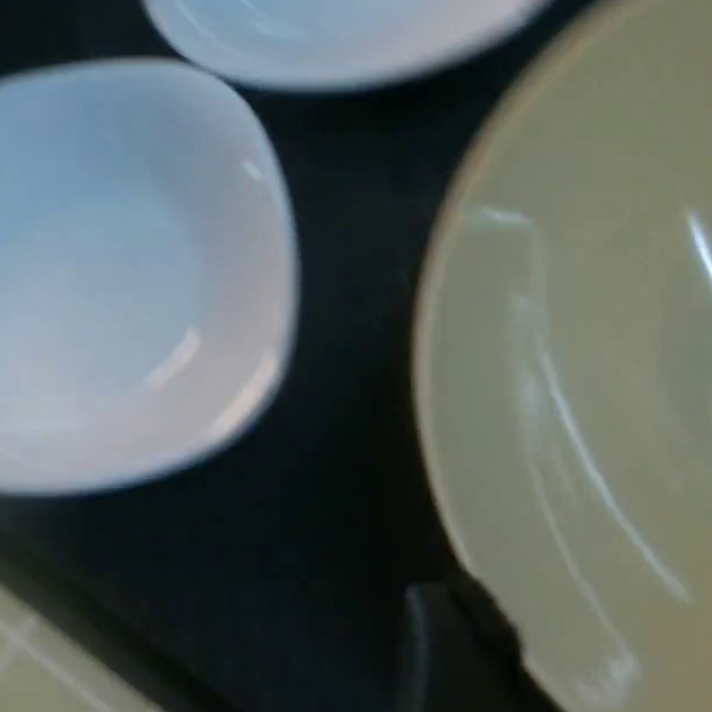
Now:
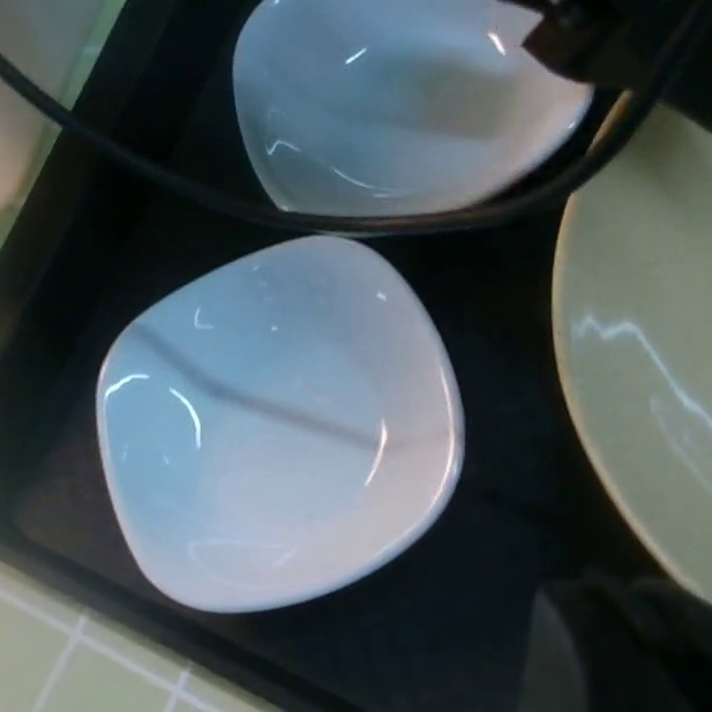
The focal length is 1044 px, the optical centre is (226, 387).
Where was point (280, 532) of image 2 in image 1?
[58, 403]
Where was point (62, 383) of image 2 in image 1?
out of view
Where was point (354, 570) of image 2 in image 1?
[130, 480]
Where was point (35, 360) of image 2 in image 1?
out of view
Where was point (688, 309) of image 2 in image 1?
[570, 282]
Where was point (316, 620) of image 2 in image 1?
[77, 509]
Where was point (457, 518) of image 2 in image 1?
[258, 434]
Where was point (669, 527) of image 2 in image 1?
[483, 534]
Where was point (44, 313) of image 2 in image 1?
out of view
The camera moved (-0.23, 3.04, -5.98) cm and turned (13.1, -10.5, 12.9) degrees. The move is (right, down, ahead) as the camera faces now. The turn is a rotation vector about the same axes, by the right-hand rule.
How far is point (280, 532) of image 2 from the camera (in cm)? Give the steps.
In image 1: (58, 403)
Lens distortion: small
With the camera's turn undone = (58, 403) rotated by (-13.1, 10.5, -12.9) degrees = (283, 661)
Parallax in y = 661 - 532 = 129 px
Pixels from centre = 661 - 387 = 274 px
Depth = (focal length × move down - pixels from centre × move ahead) / parallax = (1044 × 3.04 - 274 × (-5.98)) / 129 = (3173.76 - (-1638.52)) / 129 = 4812.28 / 129 = 37.3 cm
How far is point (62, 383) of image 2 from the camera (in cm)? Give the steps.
In image 1: out of view, so can't triangulate
Depth ≈ 43.9 cm
